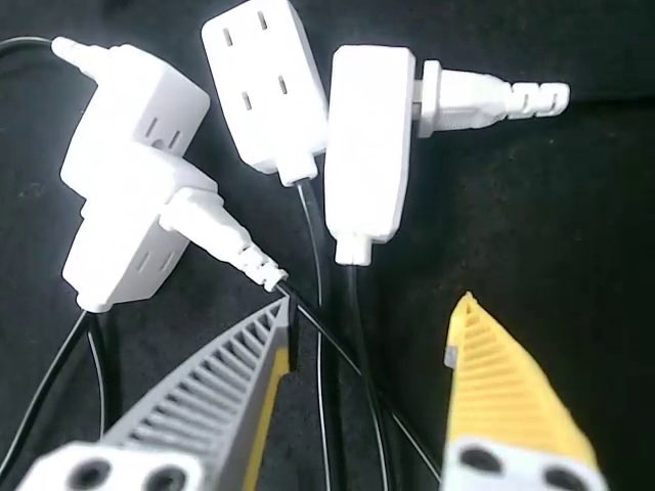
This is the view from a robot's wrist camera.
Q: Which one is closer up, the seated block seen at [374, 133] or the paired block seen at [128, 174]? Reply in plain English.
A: Between the seated block seen at [374, 133] and the paired block seen at [128, 174], the one that comes first in depth is the seated block.
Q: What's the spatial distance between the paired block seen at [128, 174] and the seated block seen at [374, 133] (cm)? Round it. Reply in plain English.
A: Measured point to point, the paired block seen at [128, 174] and the seated block seen at [374, 133] are 7 cm apart.
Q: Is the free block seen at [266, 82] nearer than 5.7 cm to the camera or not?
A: no
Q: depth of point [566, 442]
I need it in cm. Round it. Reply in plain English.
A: Point [566, 442] sits 8 cm from the camera.
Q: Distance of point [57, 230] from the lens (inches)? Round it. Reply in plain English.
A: From the viewpoint of this photo, point [57, 230] is 7 in away.
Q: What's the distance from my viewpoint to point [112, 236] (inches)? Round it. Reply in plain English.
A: Point [112, 236] is at a depth of 5 in.
